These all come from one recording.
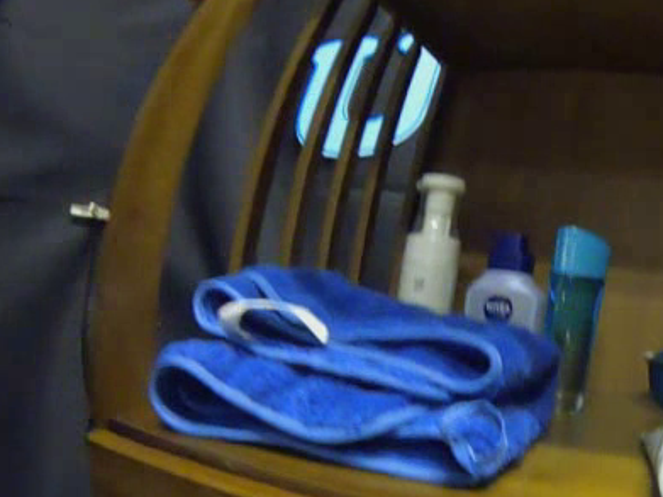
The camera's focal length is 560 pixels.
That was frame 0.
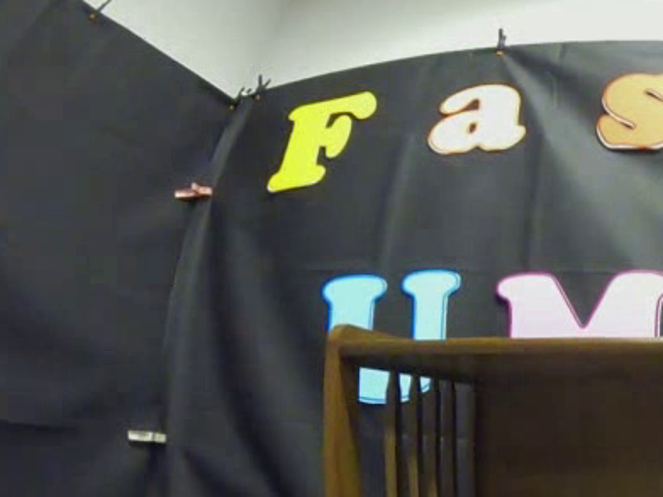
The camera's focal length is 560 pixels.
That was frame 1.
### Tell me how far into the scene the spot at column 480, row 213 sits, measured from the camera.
1.193m

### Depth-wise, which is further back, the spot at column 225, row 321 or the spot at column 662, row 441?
the spot at column 225, row 321

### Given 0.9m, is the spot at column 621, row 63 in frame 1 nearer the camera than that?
no

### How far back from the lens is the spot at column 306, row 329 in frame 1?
1.294m

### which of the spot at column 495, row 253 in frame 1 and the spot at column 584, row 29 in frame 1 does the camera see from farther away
the spot at column 584, row 29 in frame 1

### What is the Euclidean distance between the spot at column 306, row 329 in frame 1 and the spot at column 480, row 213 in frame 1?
0.489m

